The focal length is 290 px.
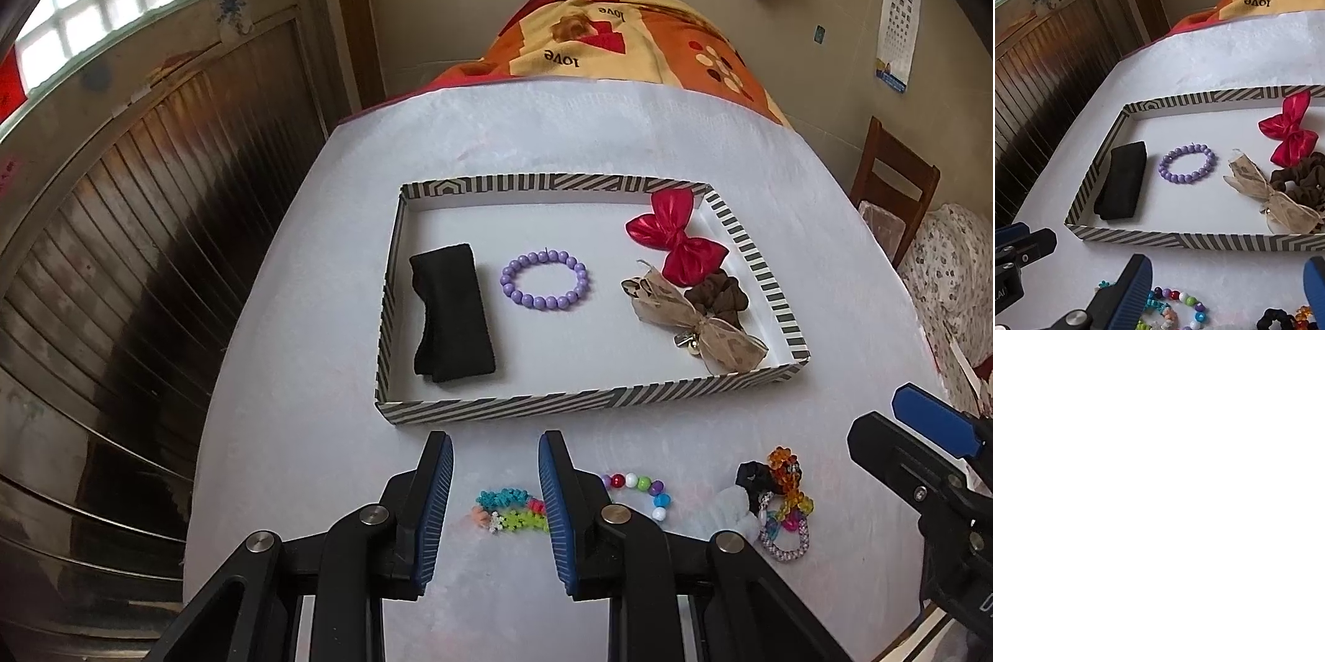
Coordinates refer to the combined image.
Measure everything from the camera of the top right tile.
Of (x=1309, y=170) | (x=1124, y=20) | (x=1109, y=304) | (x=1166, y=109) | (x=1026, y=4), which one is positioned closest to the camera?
(x=1109, y=304)

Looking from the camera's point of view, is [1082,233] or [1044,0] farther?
[1044,0]

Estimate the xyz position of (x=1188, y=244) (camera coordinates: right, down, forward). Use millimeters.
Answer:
(26, 79, 279)

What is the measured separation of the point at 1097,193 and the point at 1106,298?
30.7cm

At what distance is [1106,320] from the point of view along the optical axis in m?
0.077

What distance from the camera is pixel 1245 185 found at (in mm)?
285

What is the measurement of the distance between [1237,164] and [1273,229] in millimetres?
78

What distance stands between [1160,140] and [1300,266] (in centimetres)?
26.4

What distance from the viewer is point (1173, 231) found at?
12.29 inches

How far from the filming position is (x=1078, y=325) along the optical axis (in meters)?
0.074

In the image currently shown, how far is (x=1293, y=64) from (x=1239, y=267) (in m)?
0.339

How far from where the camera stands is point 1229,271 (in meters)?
0.256

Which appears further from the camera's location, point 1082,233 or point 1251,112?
point 1251,112

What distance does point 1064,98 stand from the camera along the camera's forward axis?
0.665 meters

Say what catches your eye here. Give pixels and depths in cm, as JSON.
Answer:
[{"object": "black scrunchie", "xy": [1276, 327], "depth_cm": 20.2}, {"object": "striped tray", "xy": [1219, 240], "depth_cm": 25.5}]

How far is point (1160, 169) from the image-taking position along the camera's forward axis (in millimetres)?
374

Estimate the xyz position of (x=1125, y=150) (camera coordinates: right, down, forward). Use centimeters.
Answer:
(-4.7, -1.9, 38.7)

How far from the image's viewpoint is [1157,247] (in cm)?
30.5
